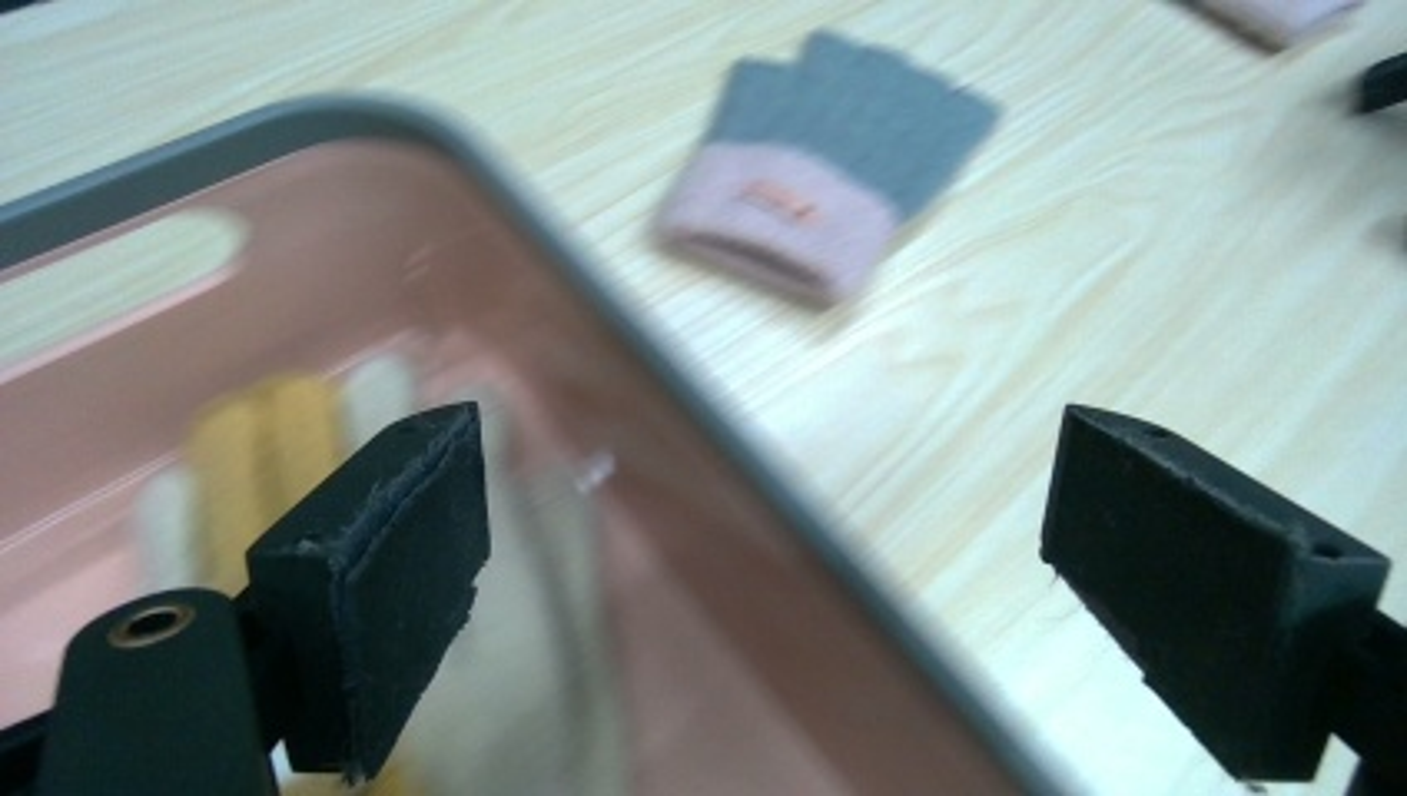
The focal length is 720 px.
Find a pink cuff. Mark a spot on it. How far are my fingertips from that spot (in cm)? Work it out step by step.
Where the fingertips would meet: pixel (765, 446), depth: about 11.4 cm
Pink cuff: pixel (764, 213), depth: about 25.9 cm
Ahead = object depth - fingertip depth = 25.9 - 11.4 = 14.5 cm
Right of the fingertips: about 1.2 cm
Down from the fingertips: about -7.4 cm
Straight-line distance = sqrt(ahead^2 + right^2 + down^2) = sqrt(14.5^2 + 1.2^2 + (-7.4)^2) = 16.3 cm
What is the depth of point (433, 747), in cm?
18.5
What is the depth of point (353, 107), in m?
0.170
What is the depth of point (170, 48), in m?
0.300
